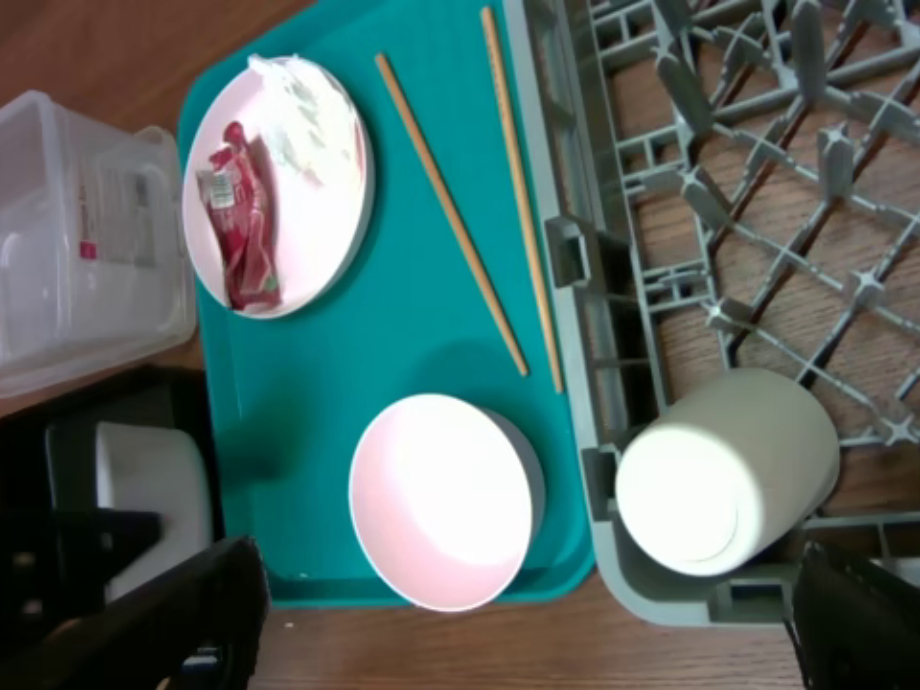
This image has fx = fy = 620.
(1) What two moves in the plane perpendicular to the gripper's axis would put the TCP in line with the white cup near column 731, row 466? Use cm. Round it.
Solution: right: 7 cm; down: 5 cm
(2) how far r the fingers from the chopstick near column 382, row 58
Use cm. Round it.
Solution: 41 cm
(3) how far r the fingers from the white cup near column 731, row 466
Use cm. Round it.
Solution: 13 cm
